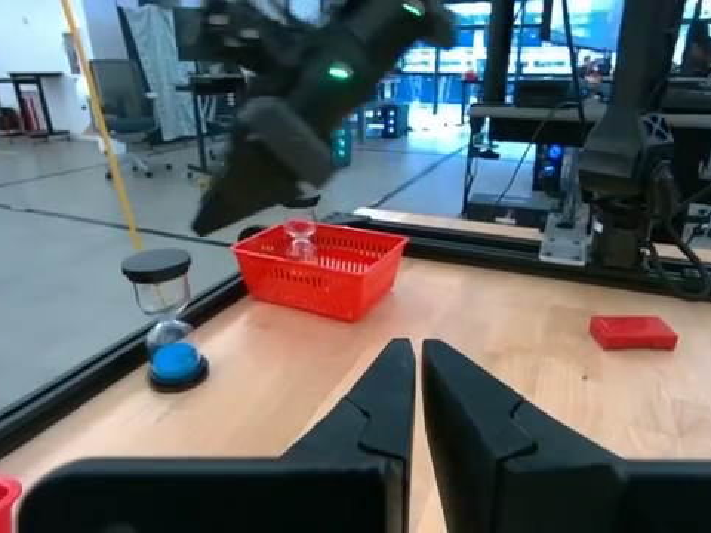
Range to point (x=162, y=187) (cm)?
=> I'd say 424.8 centimeters.
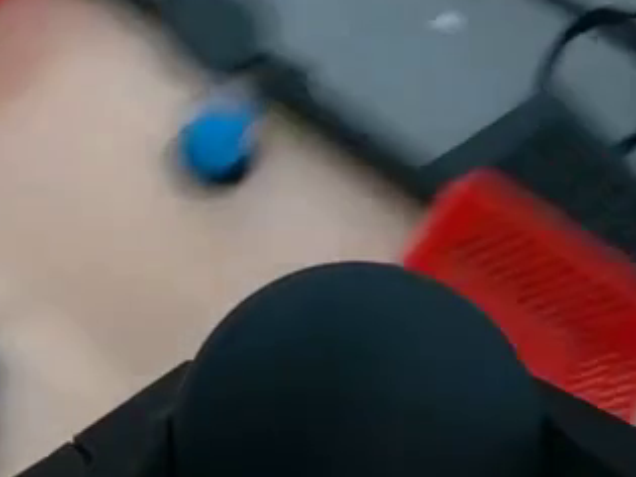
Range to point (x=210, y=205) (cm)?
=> I'd say 33.8 centimeters.
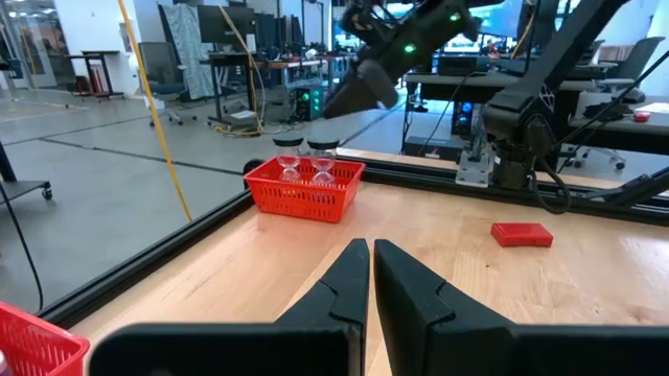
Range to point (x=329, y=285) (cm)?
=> I'd say 7.3 centimeters.
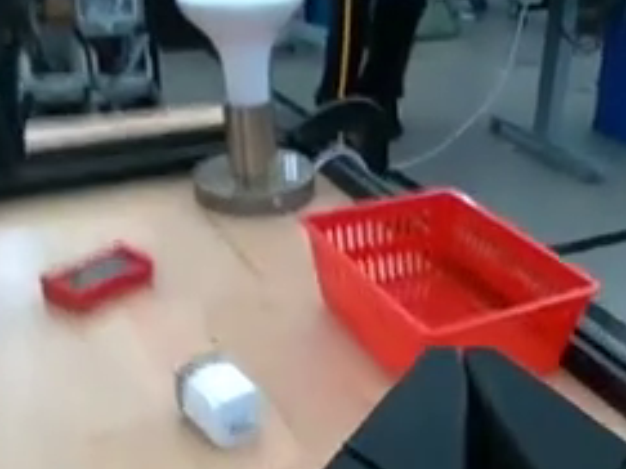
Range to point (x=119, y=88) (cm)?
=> I'd say 225.5 centimeters.
